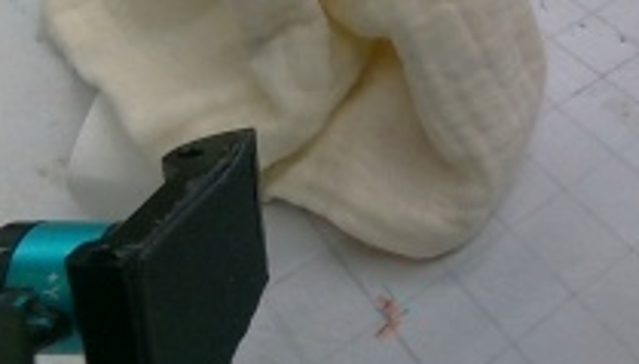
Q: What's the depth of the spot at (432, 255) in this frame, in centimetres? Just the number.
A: 16.5
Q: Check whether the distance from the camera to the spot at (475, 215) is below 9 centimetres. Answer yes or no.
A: No.
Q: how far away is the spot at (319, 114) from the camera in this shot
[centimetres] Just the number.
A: 17.0
